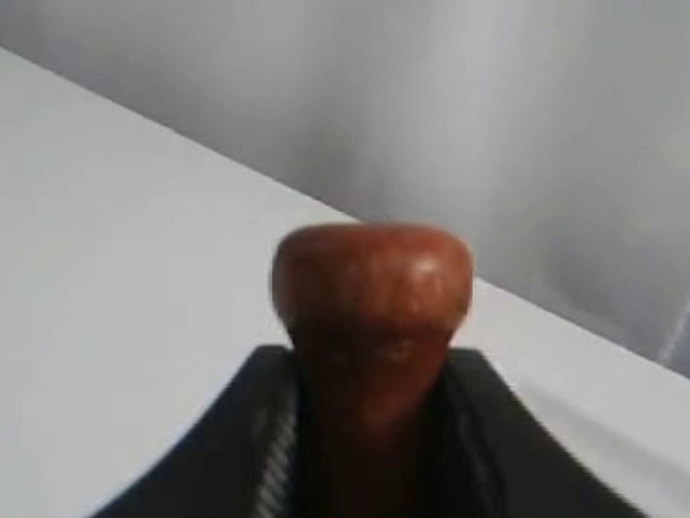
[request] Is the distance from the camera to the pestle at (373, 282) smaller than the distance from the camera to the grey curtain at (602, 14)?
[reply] yes
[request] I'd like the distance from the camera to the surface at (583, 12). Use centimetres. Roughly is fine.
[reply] 63
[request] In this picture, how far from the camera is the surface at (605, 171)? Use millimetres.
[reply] 650
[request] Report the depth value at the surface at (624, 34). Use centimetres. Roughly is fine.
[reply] 62
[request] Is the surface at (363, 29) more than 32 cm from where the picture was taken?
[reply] yes
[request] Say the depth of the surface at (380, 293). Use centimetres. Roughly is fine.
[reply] 11
